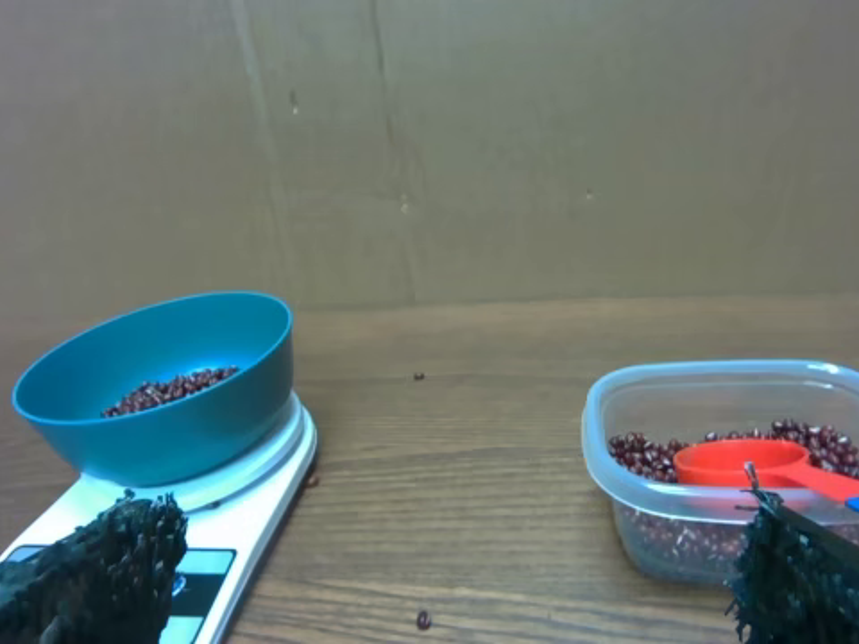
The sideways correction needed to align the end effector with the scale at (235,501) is 14 cm to the left.
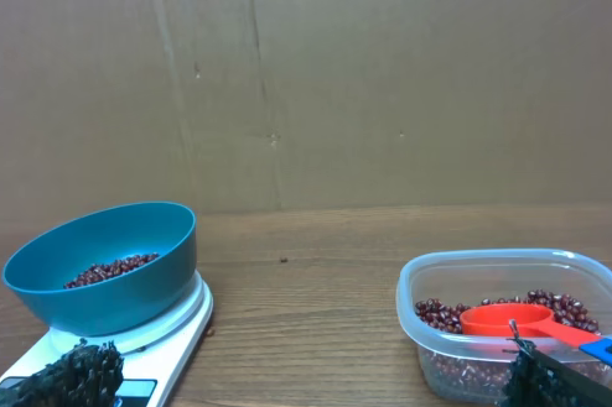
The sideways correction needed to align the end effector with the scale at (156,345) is 14 cm to the left.
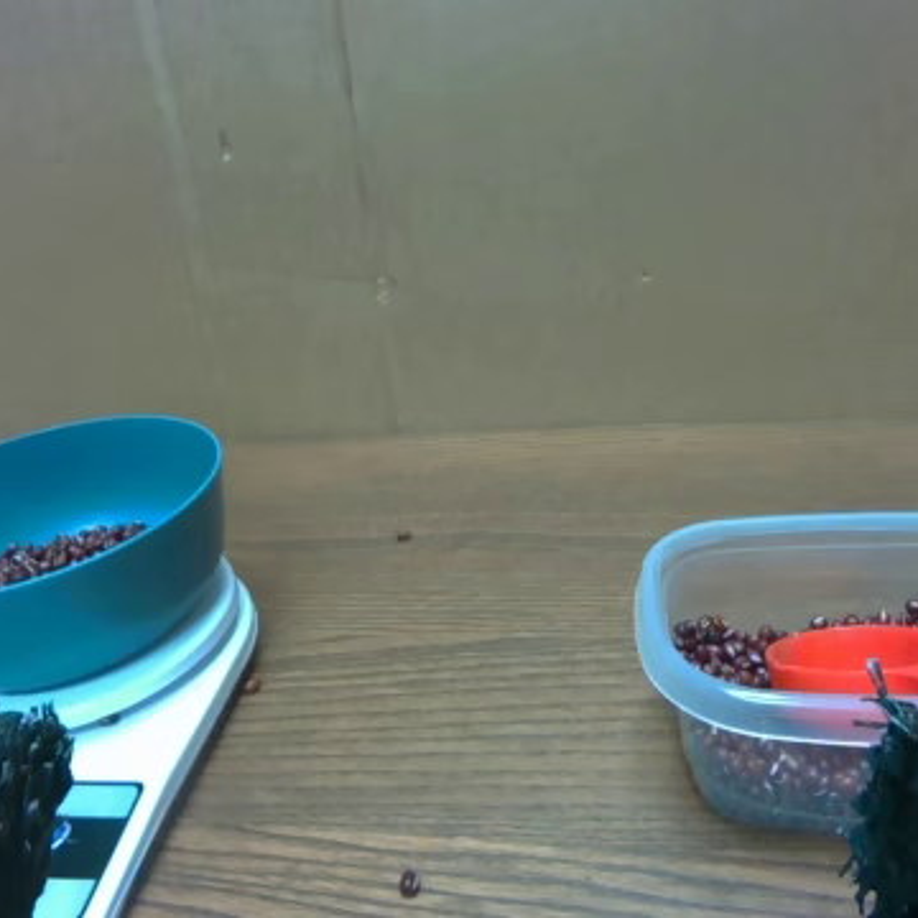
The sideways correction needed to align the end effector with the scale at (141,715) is 14 cm to the left.
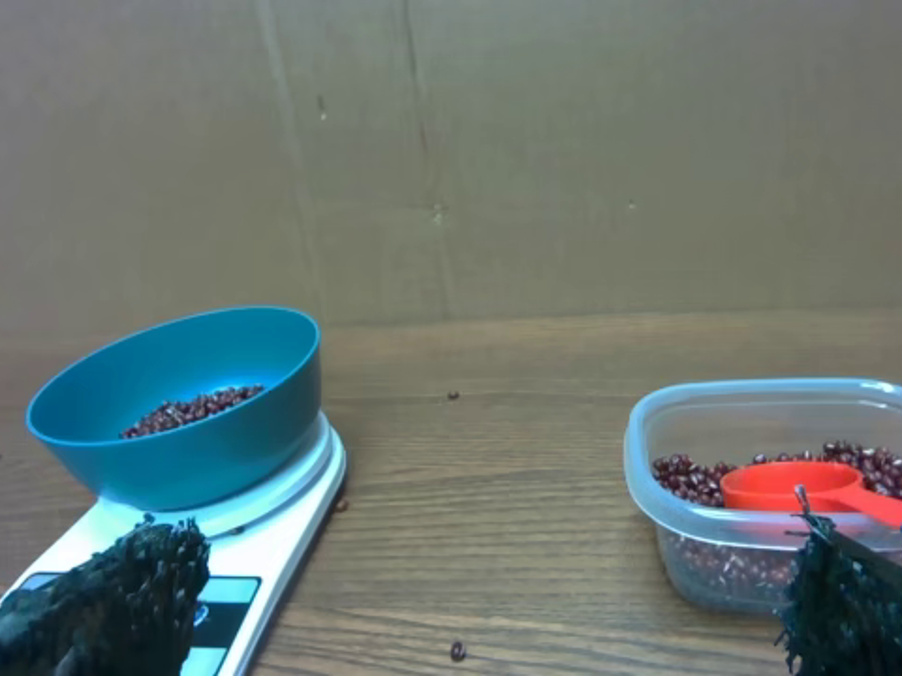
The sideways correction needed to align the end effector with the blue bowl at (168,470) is 18 cm to the left.
